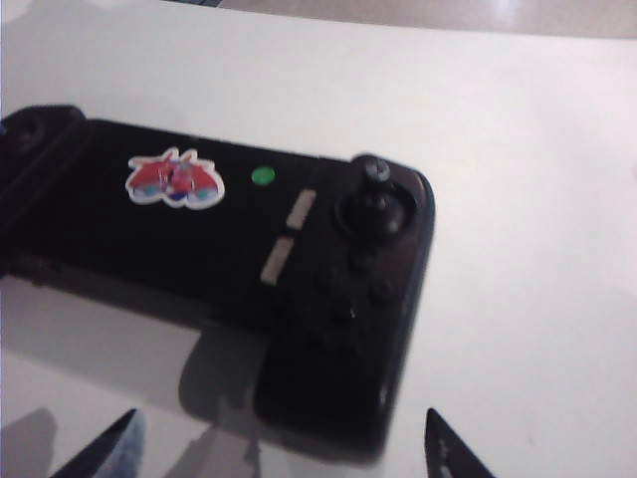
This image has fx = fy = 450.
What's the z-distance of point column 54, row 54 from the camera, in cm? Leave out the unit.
32.3

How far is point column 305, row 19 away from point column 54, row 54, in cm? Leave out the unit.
18.0

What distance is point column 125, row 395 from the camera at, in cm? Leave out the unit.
16.8

